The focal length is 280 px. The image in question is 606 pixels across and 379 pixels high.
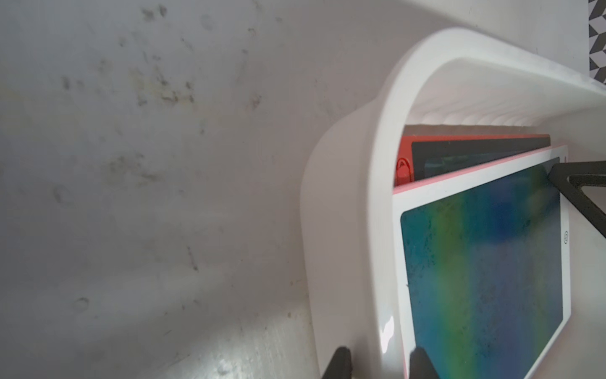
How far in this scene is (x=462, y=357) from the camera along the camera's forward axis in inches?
5.50

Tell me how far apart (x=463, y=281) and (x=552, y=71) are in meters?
0.113

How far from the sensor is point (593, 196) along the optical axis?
7.97 inches

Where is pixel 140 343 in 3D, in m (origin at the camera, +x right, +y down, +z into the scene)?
(-0.052, 0.048, 0.104)

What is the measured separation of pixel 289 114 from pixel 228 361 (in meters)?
0.101

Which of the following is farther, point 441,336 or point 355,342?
point 441,336

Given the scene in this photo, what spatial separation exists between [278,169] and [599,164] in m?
0.237

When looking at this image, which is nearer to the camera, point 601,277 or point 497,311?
point 497,311

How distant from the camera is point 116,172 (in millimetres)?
105

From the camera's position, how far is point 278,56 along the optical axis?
0.135m

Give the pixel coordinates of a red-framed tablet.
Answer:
[476,149]

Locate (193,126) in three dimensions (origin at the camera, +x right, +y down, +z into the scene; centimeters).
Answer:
(-3.9, -2.1, 11.6)

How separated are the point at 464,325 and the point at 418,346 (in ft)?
0.131

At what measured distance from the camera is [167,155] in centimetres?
11.2

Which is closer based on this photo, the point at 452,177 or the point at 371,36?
the point at 452,177

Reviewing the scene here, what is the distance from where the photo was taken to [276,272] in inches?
5.05

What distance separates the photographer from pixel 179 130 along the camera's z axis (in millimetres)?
114

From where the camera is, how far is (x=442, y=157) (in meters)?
0.139

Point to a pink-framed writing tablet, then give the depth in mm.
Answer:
(480, 271), 148 mm
